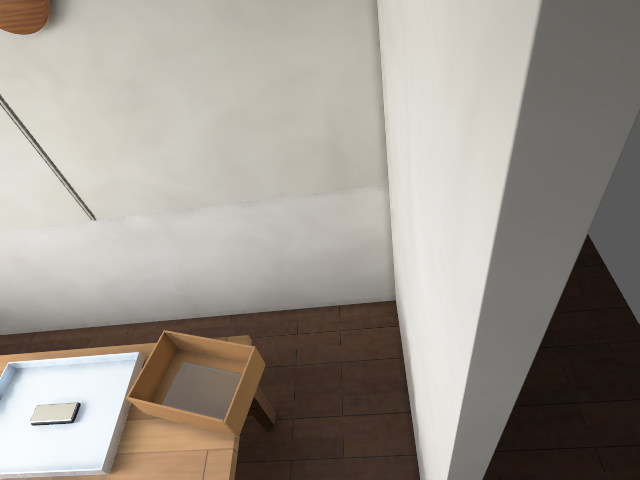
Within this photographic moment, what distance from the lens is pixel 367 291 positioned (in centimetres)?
256.2

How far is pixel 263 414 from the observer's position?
6.923 ft

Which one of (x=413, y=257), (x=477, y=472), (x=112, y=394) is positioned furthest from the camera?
(x=112, y=394)

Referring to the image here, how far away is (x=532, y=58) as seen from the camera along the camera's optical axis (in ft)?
0.733

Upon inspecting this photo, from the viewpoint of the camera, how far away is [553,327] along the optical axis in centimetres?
234.6

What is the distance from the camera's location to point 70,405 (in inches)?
65.81

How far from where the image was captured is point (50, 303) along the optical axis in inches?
105.40

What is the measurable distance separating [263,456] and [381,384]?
70.1 centimetres

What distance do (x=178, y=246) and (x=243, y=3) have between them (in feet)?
4.263

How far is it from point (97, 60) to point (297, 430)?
1.878m

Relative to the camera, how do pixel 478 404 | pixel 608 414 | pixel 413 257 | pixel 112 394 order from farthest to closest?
pixel 608 414 → pixel 112 394 → pixel 413 257 → pixel 478 404

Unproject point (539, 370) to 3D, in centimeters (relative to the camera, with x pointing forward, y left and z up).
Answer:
(220.4, -112.8, -67.1)

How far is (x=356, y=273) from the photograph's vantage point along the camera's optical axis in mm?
2434

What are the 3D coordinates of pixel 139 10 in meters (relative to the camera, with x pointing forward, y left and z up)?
(1.391, 0.586, 0.745)

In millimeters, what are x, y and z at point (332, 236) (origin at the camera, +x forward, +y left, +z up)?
(2207, -64, 18)

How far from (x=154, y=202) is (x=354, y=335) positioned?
132.4 centimetres

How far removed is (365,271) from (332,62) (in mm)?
1230

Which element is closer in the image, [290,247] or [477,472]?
[477,472]

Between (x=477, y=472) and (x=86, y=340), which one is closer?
(x=477, y=472)

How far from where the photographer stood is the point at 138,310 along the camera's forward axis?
107.47 inches

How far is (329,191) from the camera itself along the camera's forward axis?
6.500ft

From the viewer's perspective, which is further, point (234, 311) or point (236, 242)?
point (234, 311)

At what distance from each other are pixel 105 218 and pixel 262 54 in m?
1.172
